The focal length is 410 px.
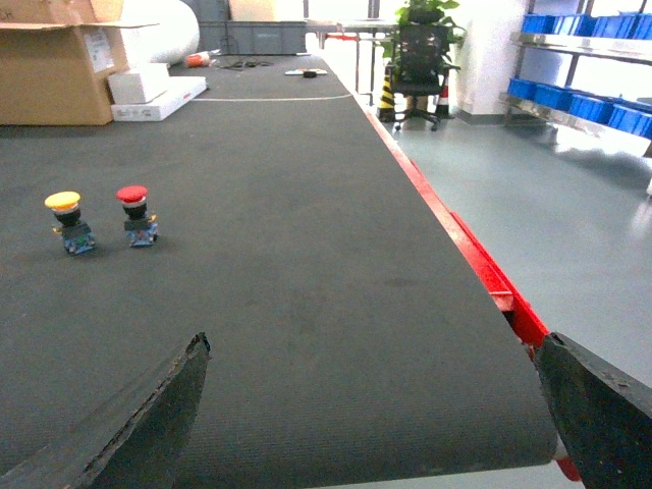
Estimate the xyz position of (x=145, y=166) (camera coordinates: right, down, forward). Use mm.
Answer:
(-395, -186, 863)

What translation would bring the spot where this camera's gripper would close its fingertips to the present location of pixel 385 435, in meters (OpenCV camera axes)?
(0.035, 0.128, 0.239)

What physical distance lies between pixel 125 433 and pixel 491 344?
1.305 feet

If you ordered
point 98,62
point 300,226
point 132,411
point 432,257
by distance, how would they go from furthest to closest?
point 98,62
point 300,226
point 432,257
point 132,411

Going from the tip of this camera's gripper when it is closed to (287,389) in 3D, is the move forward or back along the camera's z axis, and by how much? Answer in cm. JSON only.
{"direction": "forward", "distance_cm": 25.9}

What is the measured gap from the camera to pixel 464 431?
34.7 cm

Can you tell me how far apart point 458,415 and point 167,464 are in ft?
1.05

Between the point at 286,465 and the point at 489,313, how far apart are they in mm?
264

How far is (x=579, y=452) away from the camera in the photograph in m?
0.09

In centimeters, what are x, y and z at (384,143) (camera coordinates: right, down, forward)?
(12.9, -27.4, 100.8)

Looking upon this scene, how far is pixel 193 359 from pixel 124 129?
120.1 cm

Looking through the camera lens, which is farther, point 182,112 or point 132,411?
point 182,112

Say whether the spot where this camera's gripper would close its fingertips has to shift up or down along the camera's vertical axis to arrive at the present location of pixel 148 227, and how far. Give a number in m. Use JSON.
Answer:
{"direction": "up", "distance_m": 0.059}

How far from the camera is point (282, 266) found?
529mm

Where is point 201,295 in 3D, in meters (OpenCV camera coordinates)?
(-0.151, 0.048, 0.473)

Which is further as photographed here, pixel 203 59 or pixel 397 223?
pixel 203 59

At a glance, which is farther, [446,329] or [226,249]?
[226,249]

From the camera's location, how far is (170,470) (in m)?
0.09

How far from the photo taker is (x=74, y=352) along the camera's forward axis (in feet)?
1.29

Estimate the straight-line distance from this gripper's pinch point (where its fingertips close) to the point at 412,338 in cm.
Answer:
32.8

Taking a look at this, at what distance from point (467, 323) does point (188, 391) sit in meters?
0.39

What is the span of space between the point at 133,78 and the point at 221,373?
106.6 cm

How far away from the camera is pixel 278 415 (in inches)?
13.44

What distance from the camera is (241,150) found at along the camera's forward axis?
95.8 cm

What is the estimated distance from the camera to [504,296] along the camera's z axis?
19.04 inches

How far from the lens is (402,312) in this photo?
17.75 inches

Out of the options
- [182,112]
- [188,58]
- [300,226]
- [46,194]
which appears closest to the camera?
[300,226]
